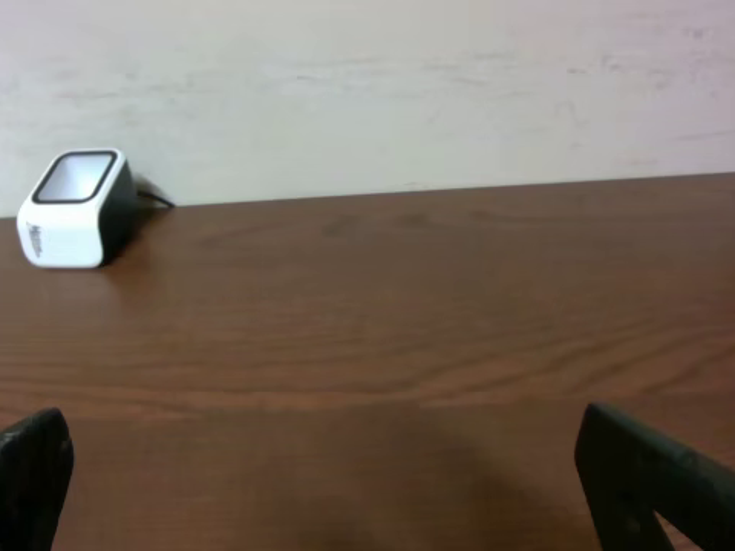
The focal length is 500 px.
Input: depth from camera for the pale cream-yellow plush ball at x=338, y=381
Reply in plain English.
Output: I don't see a pale cream-yellow plush ball.
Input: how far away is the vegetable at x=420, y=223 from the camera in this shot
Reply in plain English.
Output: I can't tell, because I don't see any vegetable.
